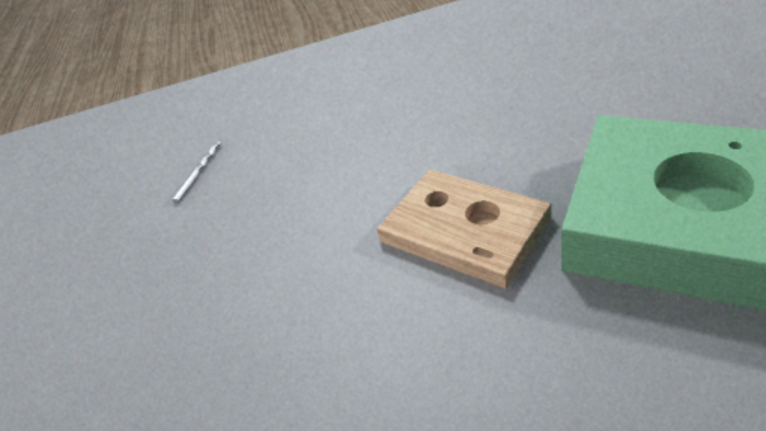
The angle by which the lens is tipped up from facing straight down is 48°.
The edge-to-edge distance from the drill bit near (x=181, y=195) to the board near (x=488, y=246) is 157 mm.
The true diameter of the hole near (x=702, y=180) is 47 mm.
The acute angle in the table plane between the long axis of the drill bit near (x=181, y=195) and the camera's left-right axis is 75°.
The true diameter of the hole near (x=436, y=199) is 14 mm.
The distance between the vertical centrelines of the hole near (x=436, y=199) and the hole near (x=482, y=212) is 31 mm.
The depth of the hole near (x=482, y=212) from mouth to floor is 9 mm.
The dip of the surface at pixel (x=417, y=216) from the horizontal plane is 0°.
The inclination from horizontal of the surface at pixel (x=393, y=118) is 0°.
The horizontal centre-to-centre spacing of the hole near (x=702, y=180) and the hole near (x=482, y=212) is 114 mm.
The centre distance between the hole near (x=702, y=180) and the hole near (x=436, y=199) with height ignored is 143 mm.
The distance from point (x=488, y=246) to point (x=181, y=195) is 226 mm.
